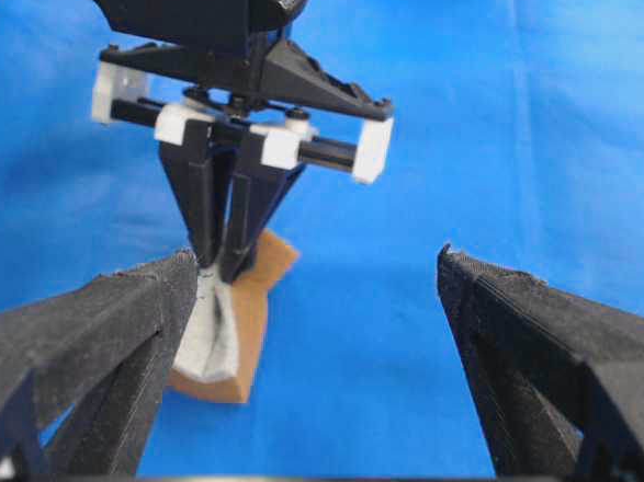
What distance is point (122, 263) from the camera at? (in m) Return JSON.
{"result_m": 0.396}
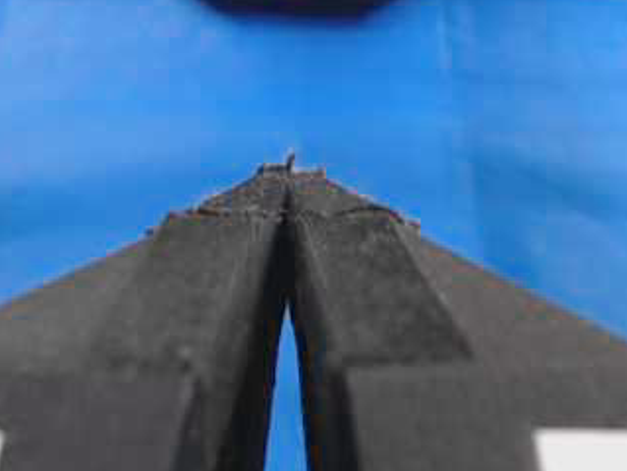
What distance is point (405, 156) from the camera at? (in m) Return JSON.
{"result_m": 0.586}
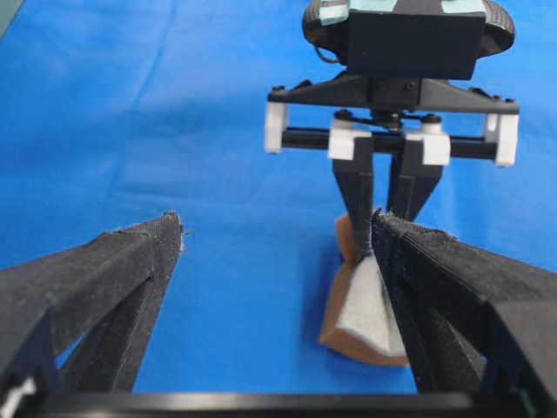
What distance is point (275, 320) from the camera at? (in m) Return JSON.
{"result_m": 0.350}
